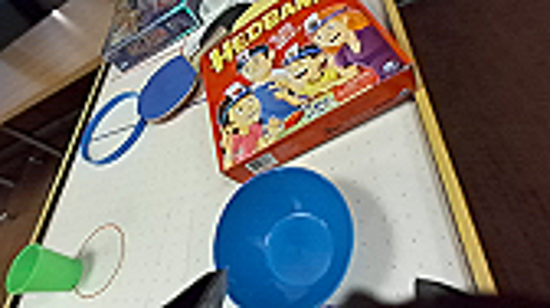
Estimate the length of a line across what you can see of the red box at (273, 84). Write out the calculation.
True size ≈ 27.5 cm
Edge pixels: (210, 117), (385, 29)
Apparent size = √((385 − 210)² + (117 − 29)²) = 196 px
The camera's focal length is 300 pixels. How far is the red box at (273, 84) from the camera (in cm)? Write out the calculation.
Distance from the camera = focal length × true size / apparent size = 300 × 27.5 / 196 = 42.1 cm
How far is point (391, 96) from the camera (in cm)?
35.7
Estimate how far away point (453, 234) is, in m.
0.29
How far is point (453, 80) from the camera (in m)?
1.21
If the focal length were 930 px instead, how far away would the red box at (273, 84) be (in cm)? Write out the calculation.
Distance from the camera = focal length × true size / apparent size = 930 × 27.5 / 196 = 130.5 cm
